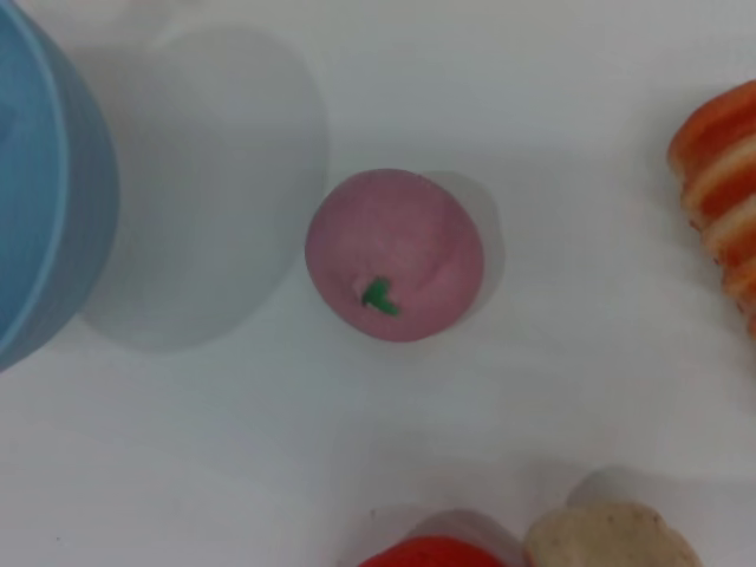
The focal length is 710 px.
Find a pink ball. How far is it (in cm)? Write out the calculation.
Pixel: (392, 248)
Opposite edges: (331, 192), (458, 318)
Size in the image = √((458 - 331)² + (318 - 192)²) = 179 px
Physical size ≈ 6.4 cm
Depth = focal length × physical size / size in the image = 710 × 6.4 / 179 = 25.4 cm
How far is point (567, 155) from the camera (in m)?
0.28
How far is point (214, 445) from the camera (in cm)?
30.0
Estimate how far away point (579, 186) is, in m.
0.27
